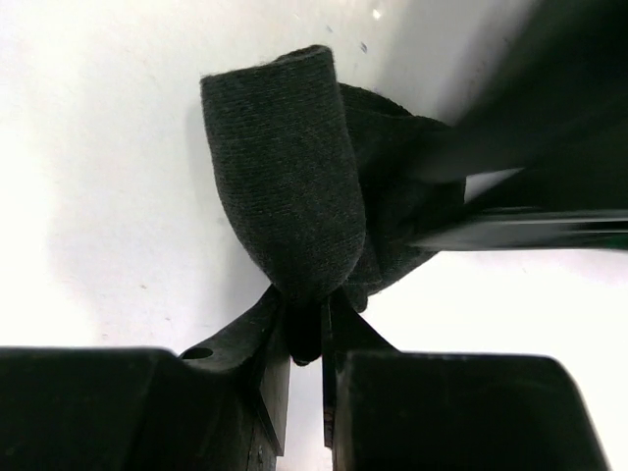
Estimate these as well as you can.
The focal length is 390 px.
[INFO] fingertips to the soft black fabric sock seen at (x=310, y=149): 0.06 m
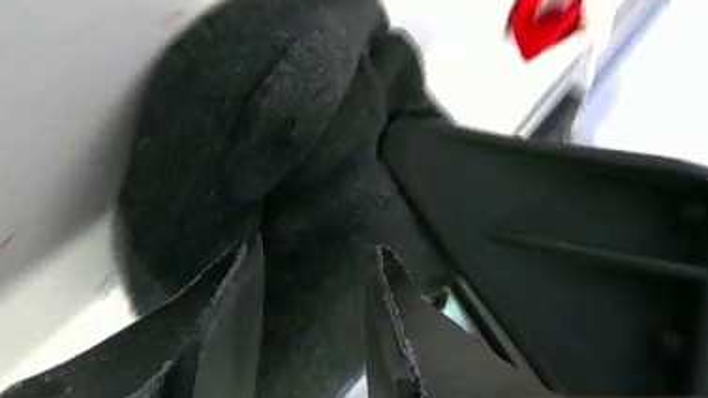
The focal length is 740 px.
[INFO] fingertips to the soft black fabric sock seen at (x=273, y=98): 0.03 m
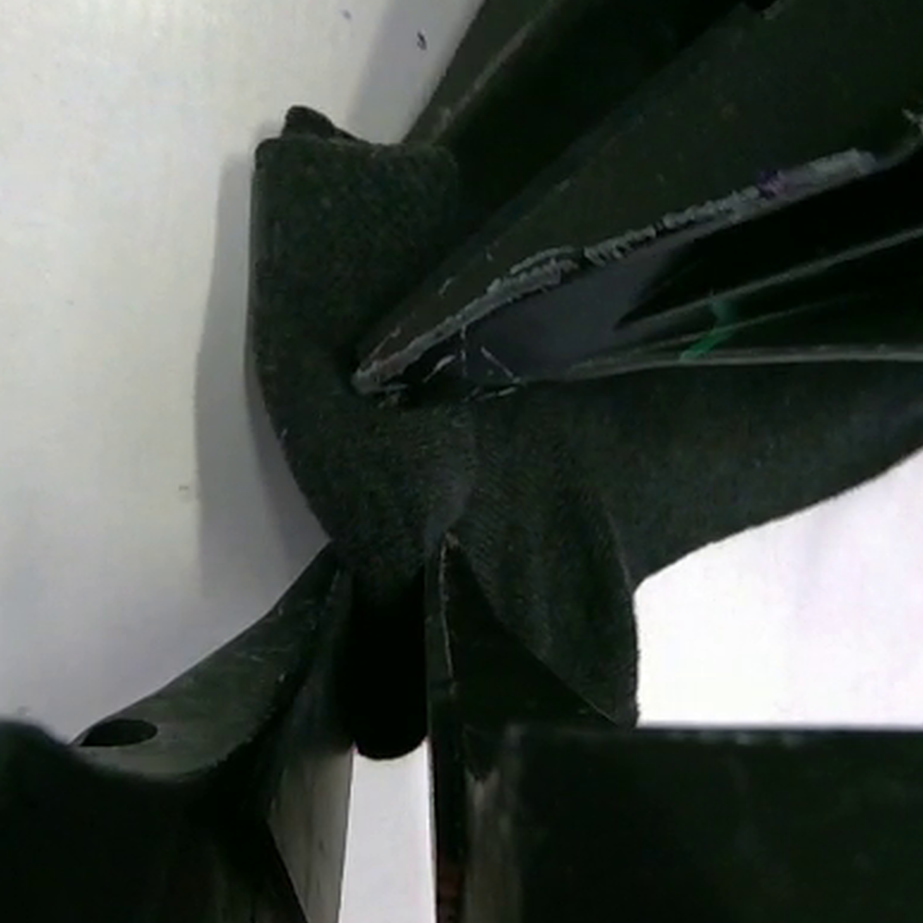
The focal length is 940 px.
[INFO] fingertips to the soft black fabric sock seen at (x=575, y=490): 0.04 m
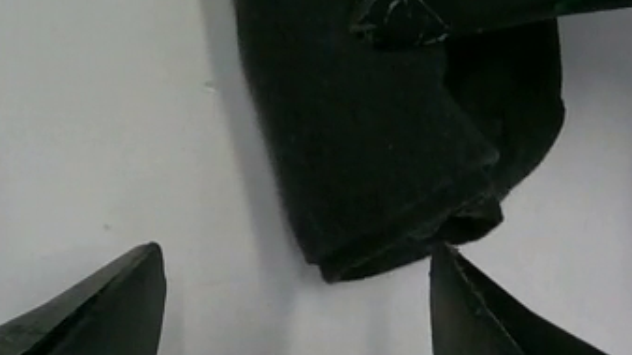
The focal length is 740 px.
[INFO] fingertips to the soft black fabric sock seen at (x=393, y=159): 0.04 m
